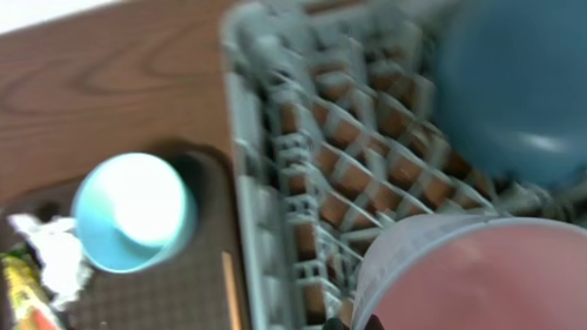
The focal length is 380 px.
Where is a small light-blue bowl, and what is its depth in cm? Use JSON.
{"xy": [134, 199], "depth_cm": 41.5}
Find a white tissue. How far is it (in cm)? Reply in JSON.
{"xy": [67, 270], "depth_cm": 40.1}
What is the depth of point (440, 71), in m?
0.321
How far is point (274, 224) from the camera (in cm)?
34.2
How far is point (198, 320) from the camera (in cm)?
39.3
